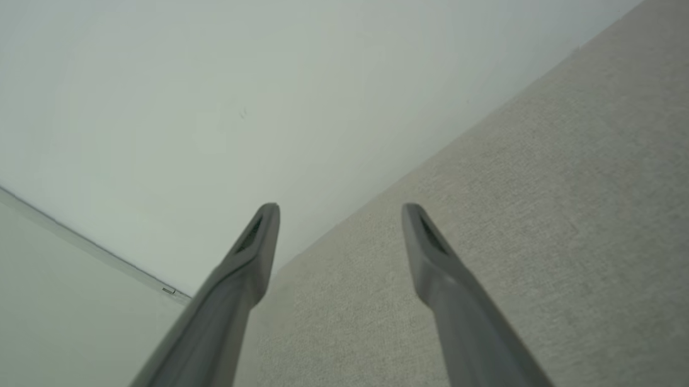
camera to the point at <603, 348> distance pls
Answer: 0.157 metres
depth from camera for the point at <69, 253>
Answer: 0.796 metres
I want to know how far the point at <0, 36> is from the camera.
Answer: 0.563 metres
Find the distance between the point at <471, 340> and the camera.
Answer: 0.064 metres
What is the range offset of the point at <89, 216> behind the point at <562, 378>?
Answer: 0.648 metres
